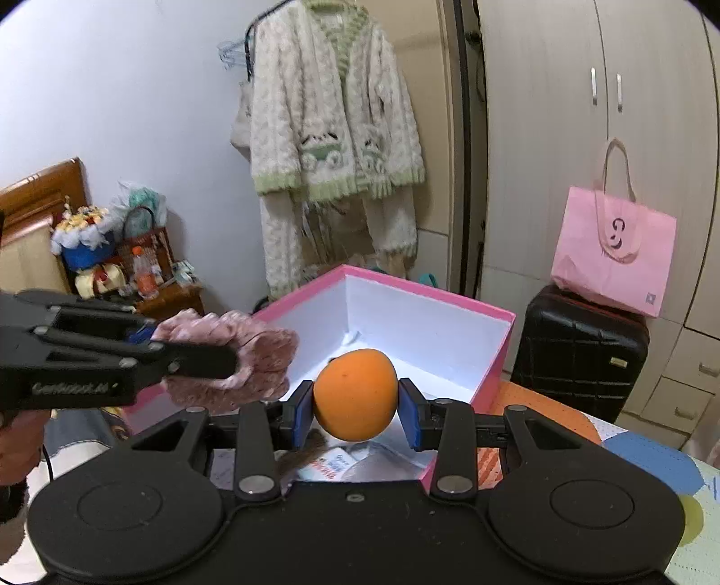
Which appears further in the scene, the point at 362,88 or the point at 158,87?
the point at 158,87

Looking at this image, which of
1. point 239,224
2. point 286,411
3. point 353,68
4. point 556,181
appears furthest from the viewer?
point 239,224

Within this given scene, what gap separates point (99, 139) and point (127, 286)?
602mm

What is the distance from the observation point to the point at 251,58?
3.526 ft

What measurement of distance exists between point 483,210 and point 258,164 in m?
0.789

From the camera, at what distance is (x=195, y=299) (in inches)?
40.57

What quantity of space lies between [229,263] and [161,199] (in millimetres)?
472

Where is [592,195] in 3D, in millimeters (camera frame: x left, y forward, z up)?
(-604, 656, 298)

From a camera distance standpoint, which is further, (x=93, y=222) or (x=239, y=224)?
(x=239, y=224)

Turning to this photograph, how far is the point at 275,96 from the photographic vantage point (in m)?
0.722

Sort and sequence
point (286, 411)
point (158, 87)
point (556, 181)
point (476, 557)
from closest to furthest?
point (476, 557)
point (286, 411)
point (556, 181)
point (158, 87)

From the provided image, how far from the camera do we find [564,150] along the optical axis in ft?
2.269

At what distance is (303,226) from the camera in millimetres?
1479

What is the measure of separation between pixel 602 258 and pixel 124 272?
57.53 inches

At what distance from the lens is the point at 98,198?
3.114 ft

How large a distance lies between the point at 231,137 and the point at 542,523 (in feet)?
5.059

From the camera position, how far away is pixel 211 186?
4.176 feet

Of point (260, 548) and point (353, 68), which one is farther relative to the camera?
point (353, 68)

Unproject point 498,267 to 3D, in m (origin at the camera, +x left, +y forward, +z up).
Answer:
(-0.450, 0.978, 0.143)

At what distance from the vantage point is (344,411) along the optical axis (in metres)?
0.125

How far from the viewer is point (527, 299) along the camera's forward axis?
3.133 ft

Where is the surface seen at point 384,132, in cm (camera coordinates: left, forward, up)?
(-9.4, 96.6, 57.8)

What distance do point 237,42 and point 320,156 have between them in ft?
2.276
